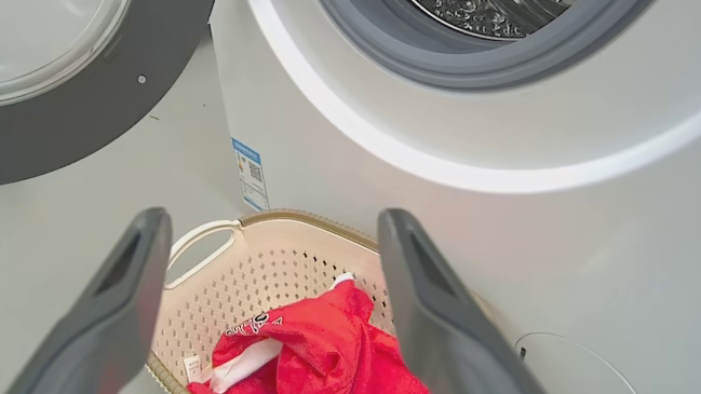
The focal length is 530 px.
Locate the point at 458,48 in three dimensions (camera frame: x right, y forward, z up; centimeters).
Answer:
(7.9, 42.5, 11.2)

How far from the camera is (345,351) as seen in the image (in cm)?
41.7

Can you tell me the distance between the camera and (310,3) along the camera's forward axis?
0.46m

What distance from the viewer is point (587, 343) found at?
1.386 ft

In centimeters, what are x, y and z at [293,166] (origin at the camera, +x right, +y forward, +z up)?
(-6.2, 56.9, 3.3)

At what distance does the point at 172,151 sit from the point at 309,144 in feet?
1.59

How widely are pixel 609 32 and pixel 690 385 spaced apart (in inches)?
9.26

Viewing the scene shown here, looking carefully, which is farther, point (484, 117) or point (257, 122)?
point (257, 122)

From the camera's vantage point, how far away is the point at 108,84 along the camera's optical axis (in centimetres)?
43.9

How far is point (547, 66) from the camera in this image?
0.36 meters

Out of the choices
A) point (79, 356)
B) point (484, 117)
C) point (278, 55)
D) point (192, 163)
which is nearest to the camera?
point (79, 356)

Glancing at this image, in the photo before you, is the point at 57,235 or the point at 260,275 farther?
the point at 57,235

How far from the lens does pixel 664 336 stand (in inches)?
14.85

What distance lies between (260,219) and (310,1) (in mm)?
209

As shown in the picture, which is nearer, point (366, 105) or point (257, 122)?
point (366, 105)

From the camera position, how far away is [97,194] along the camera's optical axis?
0.81 meters

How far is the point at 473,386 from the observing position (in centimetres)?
7.6

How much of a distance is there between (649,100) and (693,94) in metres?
0.02

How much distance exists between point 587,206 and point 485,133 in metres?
0.09

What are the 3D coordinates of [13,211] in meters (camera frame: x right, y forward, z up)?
(-0.541, 0.776, -0.021)

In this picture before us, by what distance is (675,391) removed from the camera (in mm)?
392

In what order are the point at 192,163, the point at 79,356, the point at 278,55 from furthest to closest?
the point at 192,163 → the point at 278,55 → the point at 79,356

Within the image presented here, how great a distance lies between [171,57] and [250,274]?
23.0 centimetres
